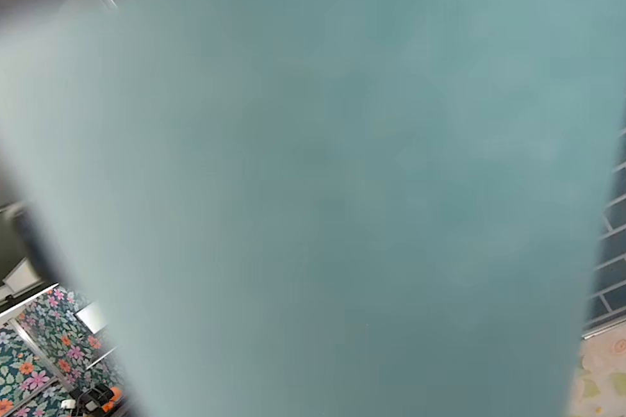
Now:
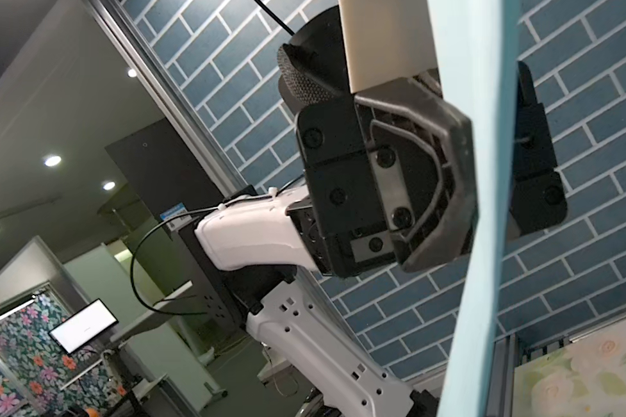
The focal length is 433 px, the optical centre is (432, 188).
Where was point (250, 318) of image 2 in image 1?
moved
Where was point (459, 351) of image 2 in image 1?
moved
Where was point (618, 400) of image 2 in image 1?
out of view
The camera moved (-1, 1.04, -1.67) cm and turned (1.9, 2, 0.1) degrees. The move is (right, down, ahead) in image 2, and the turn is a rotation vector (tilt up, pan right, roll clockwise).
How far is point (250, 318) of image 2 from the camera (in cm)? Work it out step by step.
In image 1: it moved, so can't triangulate
Depth by eye ≈ 43.8 cm
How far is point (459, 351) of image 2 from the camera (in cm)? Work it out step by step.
In image 1: it moved, so can't triangulate
Depth by eye ≈ 8.9 cm
